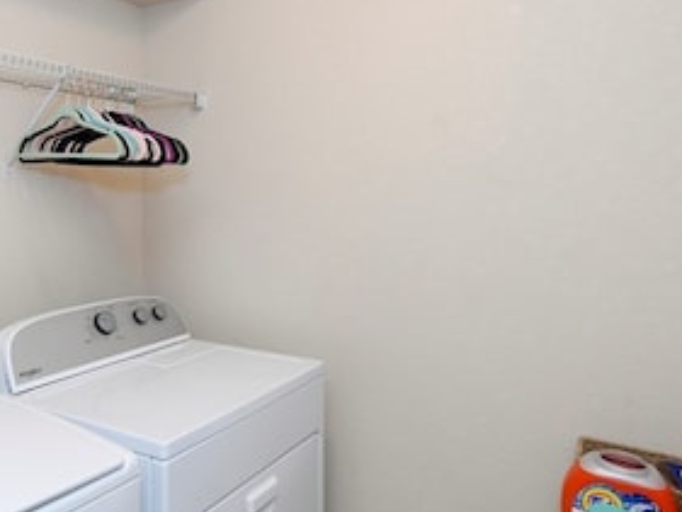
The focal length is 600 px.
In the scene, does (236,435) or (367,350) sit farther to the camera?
(367,350)

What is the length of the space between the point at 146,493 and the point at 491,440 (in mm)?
1055

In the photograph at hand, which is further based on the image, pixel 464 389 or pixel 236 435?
pixel 464 389

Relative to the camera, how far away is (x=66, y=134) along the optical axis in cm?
170

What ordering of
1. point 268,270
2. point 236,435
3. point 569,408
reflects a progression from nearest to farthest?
point 236,435, point 569,408, point 268,270

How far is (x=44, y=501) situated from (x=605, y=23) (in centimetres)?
173

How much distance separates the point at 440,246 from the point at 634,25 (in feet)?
2.50

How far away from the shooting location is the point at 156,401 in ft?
4.89

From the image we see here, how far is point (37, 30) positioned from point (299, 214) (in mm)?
1088

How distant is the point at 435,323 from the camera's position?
1.94m

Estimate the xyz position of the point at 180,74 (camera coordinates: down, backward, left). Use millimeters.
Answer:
(-718, -2236, 640)

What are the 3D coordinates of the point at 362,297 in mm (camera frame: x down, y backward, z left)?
(129, -2031, -49)

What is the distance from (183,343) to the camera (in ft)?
6.85

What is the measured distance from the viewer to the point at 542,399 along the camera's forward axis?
6.04ft

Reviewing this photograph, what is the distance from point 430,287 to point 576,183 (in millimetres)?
500

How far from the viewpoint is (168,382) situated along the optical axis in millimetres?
1656

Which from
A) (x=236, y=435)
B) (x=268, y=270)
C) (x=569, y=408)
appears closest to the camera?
(x=236, y=435)

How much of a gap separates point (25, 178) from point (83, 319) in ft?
1.68

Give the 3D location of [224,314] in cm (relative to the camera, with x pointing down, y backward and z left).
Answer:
(22, -225, 46)

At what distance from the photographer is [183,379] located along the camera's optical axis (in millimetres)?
1685

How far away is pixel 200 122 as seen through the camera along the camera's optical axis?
2210 millimetres

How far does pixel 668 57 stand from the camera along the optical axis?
165 cm

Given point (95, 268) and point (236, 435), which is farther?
point (95, 268)
